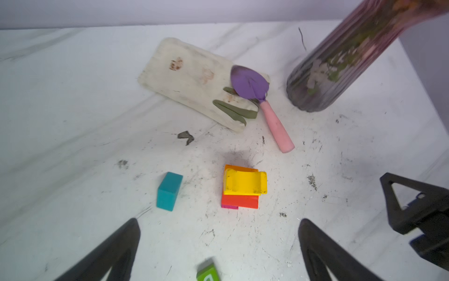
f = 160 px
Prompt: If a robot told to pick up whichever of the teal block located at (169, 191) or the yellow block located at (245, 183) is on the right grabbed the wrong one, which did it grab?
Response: the teal block

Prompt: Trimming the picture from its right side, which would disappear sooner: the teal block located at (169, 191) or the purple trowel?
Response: the purple trowel

